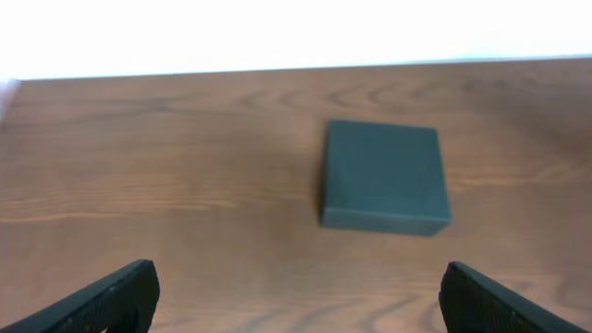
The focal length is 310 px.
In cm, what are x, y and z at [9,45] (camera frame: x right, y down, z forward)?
(-58.7, -24.8, 63.2)

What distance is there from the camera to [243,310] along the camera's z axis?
0.485 metres

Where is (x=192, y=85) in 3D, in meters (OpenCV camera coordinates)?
(-0.239, -0.186, 0.711)

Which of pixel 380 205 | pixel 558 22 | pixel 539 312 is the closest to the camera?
pixel 539 312

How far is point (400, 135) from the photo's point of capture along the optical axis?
1.834 ft

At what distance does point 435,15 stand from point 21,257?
2.998ft

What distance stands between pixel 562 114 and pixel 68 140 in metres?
1.087

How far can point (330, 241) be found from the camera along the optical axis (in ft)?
1.781

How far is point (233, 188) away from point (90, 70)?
45.3 cm

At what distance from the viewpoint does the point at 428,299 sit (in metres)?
0.502

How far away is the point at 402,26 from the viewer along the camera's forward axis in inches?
26.97

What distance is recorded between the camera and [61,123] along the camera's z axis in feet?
2.127

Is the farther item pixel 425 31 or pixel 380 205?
pixel 425 31

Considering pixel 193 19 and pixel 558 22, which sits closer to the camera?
pixel 193 19

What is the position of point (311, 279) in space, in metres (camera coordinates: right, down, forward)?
(0.025, 0.186, 0.511)

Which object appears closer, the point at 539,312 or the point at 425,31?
the point at 539,312

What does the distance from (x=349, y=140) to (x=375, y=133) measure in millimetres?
52

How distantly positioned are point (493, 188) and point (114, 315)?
26.99 inches

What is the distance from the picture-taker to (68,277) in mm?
500

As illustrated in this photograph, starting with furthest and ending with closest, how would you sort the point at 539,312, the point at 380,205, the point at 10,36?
the point at 10,36, the point at 380,205, the point at 539,312

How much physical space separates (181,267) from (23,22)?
56.4cm

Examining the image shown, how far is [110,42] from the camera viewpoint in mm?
648

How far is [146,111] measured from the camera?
0.671 m
